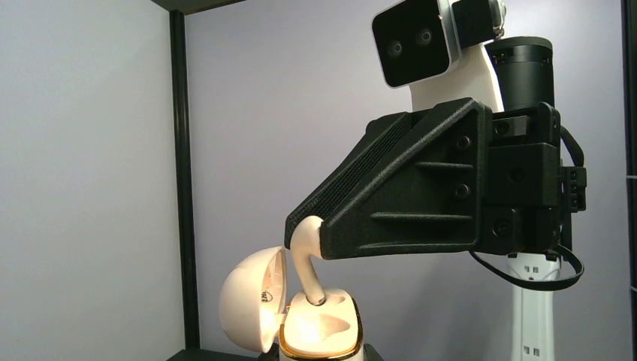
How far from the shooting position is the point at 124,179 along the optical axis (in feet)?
2.375

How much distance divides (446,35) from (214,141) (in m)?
0.787

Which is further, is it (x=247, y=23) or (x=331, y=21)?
(x=247, y=23)

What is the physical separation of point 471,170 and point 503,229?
1.13 inches

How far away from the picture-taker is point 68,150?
2.001 feet

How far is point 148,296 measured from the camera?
780 mm

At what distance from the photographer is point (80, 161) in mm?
630

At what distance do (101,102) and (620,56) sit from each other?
1003mm

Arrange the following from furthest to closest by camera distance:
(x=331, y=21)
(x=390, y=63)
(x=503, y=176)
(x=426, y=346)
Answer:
(x=331, y=21)
(x=426, y=346)
(x=390, y=63)
(x=503, y=176)

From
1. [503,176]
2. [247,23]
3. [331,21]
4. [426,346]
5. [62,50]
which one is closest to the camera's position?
[503,176]

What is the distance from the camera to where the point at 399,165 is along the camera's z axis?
12.5 cm

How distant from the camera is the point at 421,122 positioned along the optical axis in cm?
14.1

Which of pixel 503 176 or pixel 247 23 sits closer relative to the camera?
pixel 503 176

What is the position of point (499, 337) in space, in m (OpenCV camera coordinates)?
(0.364, 0.313, 0.660)

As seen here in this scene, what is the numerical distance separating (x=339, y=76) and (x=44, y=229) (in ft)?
2.128

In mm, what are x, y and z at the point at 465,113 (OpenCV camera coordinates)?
(62, -30, 139)

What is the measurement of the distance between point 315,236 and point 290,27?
2.585ft

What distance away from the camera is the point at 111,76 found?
70.0 centimetres

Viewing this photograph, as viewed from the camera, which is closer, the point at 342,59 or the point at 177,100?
the point at 342,59

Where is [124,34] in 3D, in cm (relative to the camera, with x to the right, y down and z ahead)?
(-44.6, -33.8, 73.3)

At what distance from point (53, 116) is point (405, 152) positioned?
0.701 meters

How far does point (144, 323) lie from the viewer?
0.766 meters

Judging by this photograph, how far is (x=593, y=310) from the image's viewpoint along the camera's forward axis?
0.610m
